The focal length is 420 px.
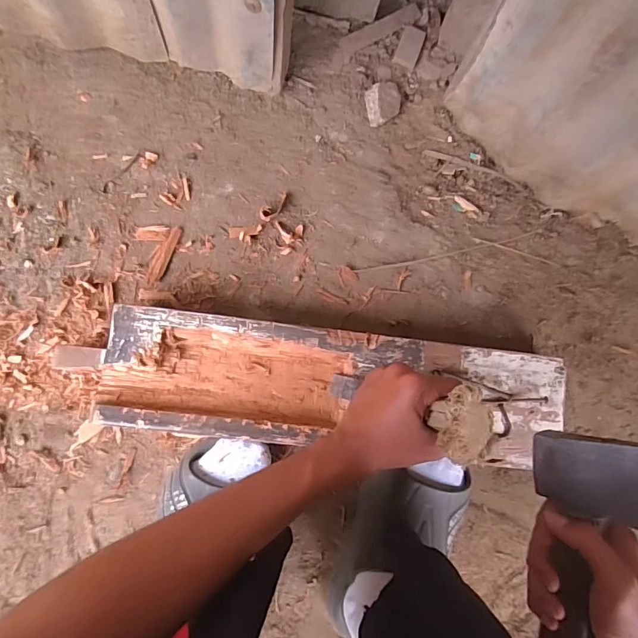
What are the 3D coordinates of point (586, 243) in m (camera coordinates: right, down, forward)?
(0.385, -0.108, 0.608)

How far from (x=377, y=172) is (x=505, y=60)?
18.9cm

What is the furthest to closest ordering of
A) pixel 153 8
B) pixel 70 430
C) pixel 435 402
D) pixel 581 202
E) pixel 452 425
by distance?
1. pixel 581 202
2. pixel 70 430
3. pixel 153 8
4. pixel 435 402
5. pixel 452 425

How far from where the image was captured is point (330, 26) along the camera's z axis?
21.92 inches

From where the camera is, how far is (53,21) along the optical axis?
18.49 inches

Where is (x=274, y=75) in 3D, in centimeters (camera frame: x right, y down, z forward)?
(-5.4, -29.4, 51.0)

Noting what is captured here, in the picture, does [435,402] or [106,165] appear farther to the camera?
[106,165]

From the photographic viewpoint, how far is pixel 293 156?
558 mm

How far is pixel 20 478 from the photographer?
0.494 meters

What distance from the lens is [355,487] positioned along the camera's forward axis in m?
0.537

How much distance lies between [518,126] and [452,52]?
15.1 cm

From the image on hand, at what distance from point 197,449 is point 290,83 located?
1.590ft

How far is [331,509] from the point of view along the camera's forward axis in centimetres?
53.4

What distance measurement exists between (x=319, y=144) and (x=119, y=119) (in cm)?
25.3

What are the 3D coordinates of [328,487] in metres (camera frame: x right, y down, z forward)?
(0.008, 0.137, 0.344)

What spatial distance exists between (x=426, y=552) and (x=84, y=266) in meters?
0.497

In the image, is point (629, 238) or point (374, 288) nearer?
point (374, 288)

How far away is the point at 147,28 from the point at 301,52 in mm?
193

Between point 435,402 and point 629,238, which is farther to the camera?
point 629,238

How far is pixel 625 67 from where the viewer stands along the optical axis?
1.274 feet

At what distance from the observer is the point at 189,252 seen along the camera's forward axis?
0.535 m

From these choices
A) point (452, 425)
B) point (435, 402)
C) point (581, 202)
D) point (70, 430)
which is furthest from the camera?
point (581, 202)

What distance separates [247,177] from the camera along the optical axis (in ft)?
1.804
